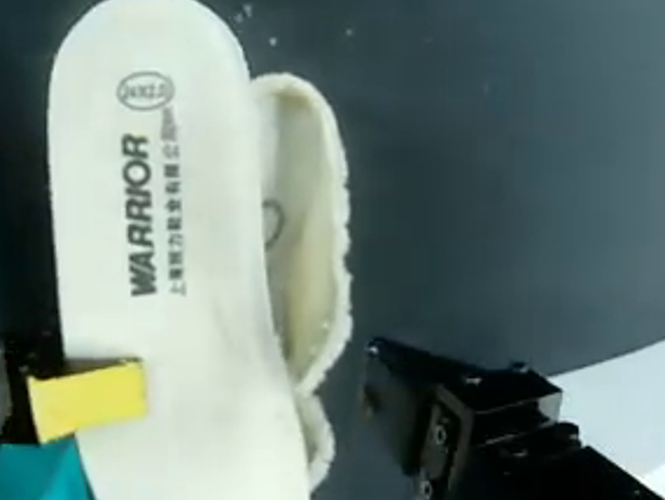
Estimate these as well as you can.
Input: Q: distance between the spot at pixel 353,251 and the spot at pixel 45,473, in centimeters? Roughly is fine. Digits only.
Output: 27
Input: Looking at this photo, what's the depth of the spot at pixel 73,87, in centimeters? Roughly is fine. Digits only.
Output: 13
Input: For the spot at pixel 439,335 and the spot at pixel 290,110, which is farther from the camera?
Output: spot at pixel 439,335
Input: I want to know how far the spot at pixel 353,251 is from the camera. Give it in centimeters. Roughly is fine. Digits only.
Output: 33
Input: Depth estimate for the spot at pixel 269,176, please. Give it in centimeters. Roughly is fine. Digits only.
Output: 29
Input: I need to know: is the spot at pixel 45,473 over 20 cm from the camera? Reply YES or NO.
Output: YES
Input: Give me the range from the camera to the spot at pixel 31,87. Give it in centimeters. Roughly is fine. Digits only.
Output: 26
